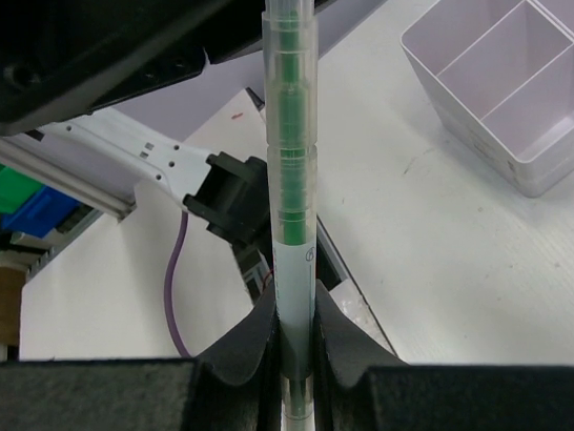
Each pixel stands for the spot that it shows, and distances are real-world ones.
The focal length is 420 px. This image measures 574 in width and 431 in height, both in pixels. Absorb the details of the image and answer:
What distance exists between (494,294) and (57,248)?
32.10 inches

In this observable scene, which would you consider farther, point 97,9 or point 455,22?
point 455,22

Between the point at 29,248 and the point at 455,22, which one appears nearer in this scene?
the point at 455,22

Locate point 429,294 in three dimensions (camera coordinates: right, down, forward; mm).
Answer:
(139, 78, 396)

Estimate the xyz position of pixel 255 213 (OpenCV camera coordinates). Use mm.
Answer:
(-31, -1, 417)

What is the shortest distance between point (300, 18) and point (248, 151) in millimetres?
555

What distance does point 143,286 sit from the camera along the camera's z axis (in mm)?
635

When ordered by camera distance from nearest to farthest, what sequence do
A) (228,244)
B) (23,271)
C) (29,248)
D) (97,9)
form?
1. (97,9)
2. (228,244)
3. (29,248)
4. (23,271)

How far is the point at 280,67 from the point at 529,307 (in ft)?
1.171

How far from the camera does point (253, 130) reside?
2.089 ft

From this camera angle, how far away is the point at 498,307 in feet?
1.171

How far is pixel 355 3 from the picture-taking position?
25.06 inches

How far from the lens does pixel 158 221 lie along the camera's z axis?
0.680 m

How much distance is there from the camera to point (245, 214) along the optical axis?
408mm

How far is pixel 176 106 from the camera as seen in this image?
0.669 meters

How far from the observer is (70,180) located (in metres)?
0.669

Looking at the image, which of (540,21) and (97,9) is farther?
(540,21)

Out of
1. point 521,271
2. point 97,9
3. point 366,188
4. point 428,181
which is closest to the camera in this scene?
point 97,9

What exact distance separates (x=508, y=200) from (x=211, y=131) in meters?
0.470

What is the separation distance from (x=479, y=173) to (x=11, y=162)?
2.052ft

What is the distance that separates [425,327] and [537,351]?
0.095m

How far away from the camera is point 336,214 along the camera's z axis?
1.629 ft

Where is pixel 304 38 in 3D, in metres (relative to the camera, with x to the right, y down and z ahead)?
(0.003, -0.031, 0.074)
